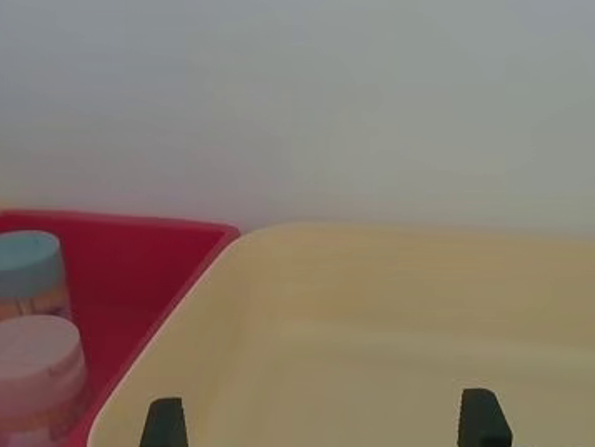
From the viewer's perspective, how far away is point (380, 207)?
1.358 feet

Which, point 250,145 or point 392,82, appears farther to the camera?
point 250,145

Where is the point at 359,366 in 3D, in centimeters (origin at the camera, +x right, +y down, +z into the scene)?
(3.8, 8.7, 39.6)

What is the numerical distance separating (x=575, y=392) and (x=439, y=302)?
93mm

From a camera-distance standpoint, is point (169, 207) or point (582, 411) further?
point (169, 207)

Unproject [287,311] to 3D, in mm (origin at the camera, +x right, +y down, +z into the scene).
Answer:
(-7, 57, 425)

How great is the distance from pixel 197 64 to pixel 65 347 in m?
0.205

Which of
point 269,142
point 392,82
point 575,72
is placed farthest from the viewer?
point 269,142

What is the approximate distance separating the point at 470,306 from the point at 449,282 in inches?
0.80

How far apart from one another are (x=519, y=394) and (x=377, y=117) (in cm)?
18.0

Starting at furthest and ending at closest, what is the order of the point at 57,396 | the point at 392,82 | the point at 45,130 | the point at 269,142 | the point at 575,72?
the point at 45,130
the point at 269,142
the point at 392,82
the point at 575,72
the point at 57,396

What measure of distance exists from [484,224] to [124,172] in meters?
0.241

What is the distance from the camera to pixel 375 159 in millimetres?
402

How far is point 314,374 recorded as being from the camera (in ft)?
1.278

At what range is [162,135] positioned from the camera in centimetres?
43.5

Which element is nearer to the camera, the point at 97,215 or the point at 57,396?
the point at 57,396

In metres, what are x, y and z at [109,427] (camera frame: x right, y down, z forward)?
(-0.072, 0.078, 0.244)

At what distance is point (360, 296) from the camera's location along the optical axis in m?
0.415

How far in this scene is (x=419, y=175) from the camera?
39.8cm

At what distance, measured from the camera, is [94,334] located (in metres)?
0.424

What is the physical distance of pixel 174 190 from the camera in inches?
17.71

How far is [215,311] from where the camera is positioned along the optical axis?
0.357 metres

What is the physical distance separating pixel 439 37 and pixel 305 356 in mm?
201
